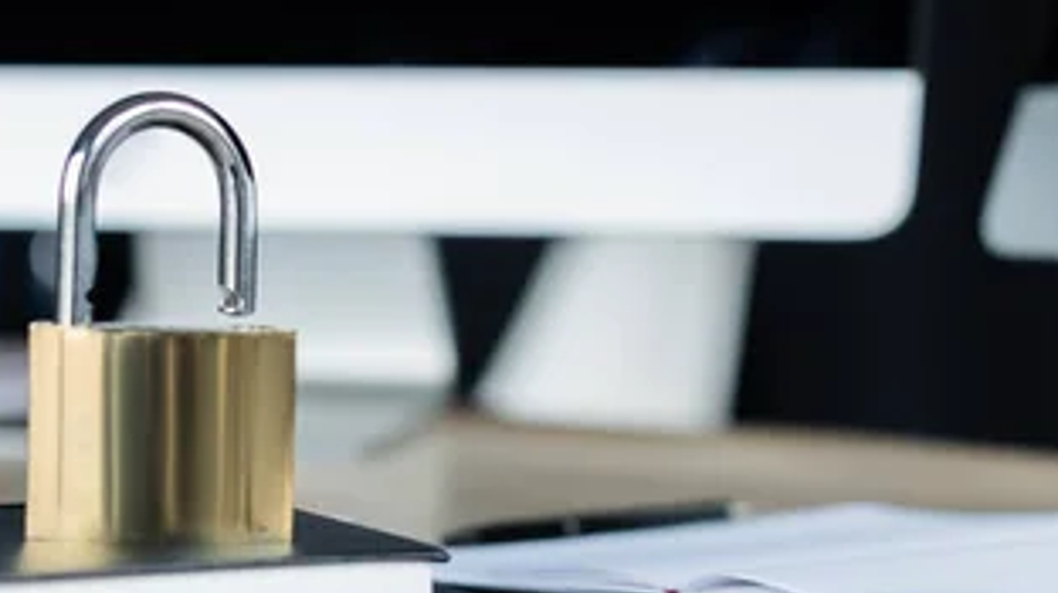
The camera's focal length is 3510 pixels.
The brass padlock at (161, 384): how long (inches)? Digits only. 3.7
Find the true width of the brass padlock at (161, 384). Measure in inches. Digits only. 2.1
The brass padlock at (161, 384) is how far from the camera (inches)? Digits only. 28.6
